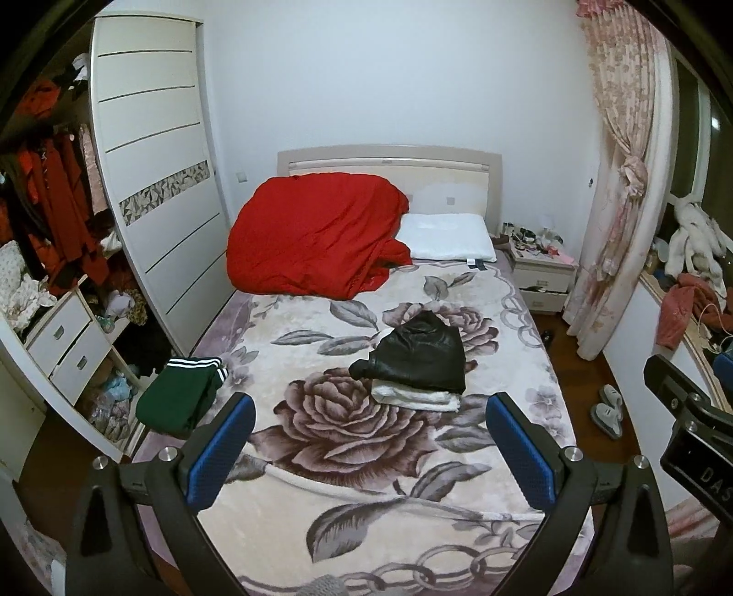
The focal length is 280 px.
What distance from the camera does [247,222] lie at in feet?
4.008

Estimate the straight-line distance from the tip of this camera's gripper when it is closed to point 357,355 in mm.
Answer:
813

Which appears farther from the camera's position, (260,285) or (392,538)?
(260,285)

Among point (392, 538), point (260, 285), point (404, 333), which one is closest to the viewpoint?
point (392, 538)

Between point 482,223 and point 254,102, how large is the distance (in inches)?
64.56

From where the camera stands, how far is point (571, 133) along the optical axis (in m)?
1.174

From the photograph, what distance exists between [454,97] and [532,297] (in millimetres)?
1383

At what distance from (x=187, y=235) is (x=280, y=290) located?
0.963 metres

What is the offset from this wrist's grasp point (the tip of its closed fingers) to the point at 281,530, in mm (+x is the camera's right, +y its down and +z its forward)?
(-200, 458, 347)

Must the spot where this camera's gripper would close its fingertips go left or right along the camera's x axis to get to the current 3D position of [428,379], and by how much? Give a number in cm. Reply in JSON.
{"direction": "right", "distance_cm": 15.6}

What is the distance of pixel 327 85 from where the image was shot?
124.6 cm

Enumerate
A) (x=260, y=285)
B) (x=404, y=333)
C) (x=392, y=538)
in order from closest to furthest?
(x=392, y=538) < (x=404, y=333) < (x=260, y=285)

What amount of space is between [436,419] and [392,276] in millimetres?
752

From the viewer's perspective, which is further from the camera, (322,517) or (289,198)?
(289,198)

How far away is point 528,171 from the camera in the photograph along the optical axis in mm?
1444

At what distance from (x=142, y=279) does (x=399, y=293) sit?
1418mm

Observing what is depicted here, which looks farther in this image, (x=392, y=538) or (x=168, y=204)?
(x=168, y=204)

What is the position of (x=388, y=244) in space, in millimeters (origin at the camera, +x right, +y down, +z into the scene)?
(88, -326, 1294)

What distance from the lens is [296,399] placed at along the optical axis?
0.788m

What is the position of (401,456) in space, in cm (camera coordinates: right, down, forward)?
(8.2, 36.5, 65.2)

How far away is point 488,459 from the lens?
0.625 metres

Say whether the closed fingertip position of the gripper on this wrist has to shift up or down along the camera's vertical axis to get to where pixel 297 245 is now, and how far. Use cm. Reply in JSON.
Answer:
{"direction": "up", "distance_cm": 33.2}

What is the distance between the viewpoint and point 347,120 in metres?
1.392

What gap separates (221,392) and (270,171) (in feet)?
4.905

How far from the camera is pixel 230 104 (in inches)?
51.45

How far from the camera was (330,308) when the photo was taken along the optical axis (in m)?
1.128

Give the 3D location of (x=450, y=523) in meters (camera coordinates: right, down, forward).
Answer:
(0.186, 0.484, 0.499)
